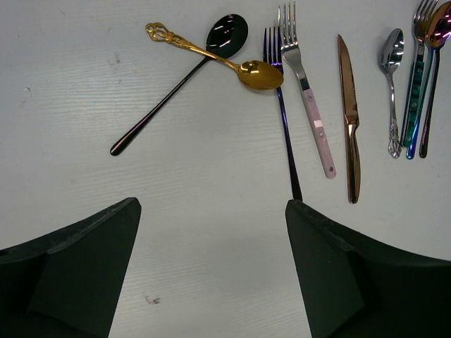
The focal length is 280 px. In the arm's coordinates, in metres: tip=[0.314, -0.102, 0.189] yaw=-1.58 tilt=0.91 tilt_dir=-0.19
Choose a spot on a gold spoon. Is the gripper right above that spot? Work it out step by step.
Gold spoon: at (258, 75)
Spot straight below the gripper: (185, 189)
Gap right in the image ≈ 0.080 m
Gap up in the image ≈ 0.129 m
Image right, in the arm's axes = (cos(yaw), sin(yaw)) = (cos(-1.58), sin(-1.58)) = (-0.009, -1.000)
Image up, in the arm's axes = (-sin(yaw), cos(yaw)) = (1.000, -0.009)
Move = gap right * image right + gap up * image up = 0.080 * (-0.009, -1.000) + 0.129 * (1.000, -0.009) = (0.128, -0.081) m
Target = tip + move = (0.314, -0.102) + (0.128, -0.081) = (0.442, -0.183) m
Length of the move = sqrt(0.128^2 + (-0.081)^2) = 0.151 m
Lined up (within 0.02 m)? 0.151 >= 0.02, so no
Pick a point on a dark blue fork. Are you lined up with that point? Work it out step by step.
Dark blue fork: at (271, 51)
Spot straight below the gripper: (185, 189)
Gap right in the image ≈ 0.099 m
Gap up in the image ≈ 0.164 m
Image right, in the arm's axes = (cos(yaw), sin(yaw)) = (cos(-1.58), sin(-1.58)) = (-0.009, -1.000)
Image up, in the arm's axes = (-sin(yaw), cos(yaw)) = (1.000, -0.009)
Move = gap right * image right + gap up * image up = 0.099 * (-0.009, -1.000) + 0.164 * (1.000, -0.009) = (0.163, -0.100) m
Target = tip + move = (0.314, -0.102) + (0.163, -0.100) = (0.477, -0.202) m
Length of the move = sqrt(0.163^2 + (-0.100)^2) = 0.191 m
Lined up (within 0.02 m)? 0.191 >= 0.02, so no
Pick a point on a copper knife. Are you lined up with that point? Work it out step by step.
Copper knife: at (348, 88)
Spot straight below the gripper: (185, 189)
Gap right in the image ≈ 0.204 m
Gap up in the image ≈ 0.128 m
Image right, in the arm's axes = (cos(yaw), sin(yaw)) = (cos(-1.58), sin(-1.58)) = (-0.009, -1.000)
Image up, in the arm's axes = (-sin(yaw), cos(yaw)) = (1.000, -0.009)
Move = gap right * image right + gap up * image up = 0.204 * (-0.009, -1.000) + 0.128 * (1.000, -0.009) = (0.126, -0.205) m
Target = tip + move = (0.314, -0.102) + (0.126, -0.205) = (0.440, -0.307) m
Length of the move = sqrt(0.126^2 + (-0.205)^2) = 0.241 m
Lined up (within 0.02 m)? 0.241 >= 0.02, so no
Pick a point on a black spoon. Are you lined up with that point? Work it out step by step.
Black spoon: at (227, 35)
Spot straight below the gripper: (185, 189)
Gap right in the image ≈ 0.042 m
Gap up in the image ≈ 0.169 m
Image right, in the arm's axes = (cos(yaw), sin(yaw)) = (cos(-1.58), sin(-1.58)) = (-0.009, -1.000)
Image up, in the arm's axes = (-sin(yaw), cos(yaw)) = (1.000, -0.009)
Move = gap right * image right + gap up * image up = 0.042 * (-0.009, -1.000) + 0.169 * (1.000, -0.009) = (0.169, -0.044) m
Target = tip + move = (0.314, -0.102) + (0.169, -0.044) = (0.483, -0.146) m
Length of the move = sqrt(0.169^2 + (-0.044)^2) = 0.175 m
Lined up (within 0.02 m)? 0.175 >= 0.02, so no
